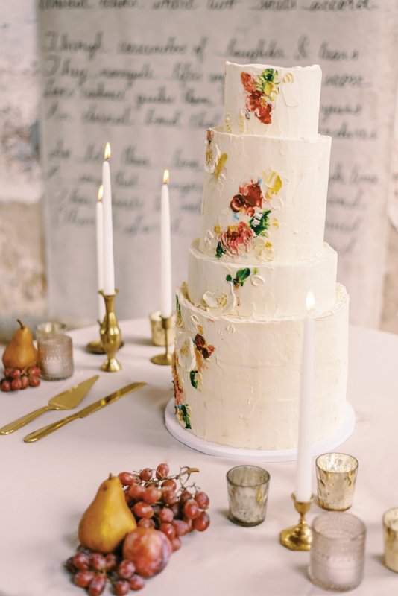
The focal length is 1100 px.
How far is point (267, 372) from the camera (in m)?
1.52
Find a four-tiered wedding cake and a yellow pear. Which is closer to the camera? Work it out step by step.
Four-tiered wedding cake: pixel (262, 271), depth ≈ 151.7 cm
Yellow pear: pixel (106, 518), depth ≈ 129.9 cm
Compare the depths: 129.9 < 151.7
Closer: yellow pear
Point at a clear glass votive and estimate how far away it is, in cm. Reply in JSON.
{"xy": [337, 551], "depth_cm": 124.8}
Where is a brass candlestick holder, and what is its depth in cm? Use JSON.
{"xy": [110, 334], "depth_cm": 180.7}
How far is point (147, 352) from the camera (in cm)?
193.7
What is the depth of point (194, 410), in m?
1.58
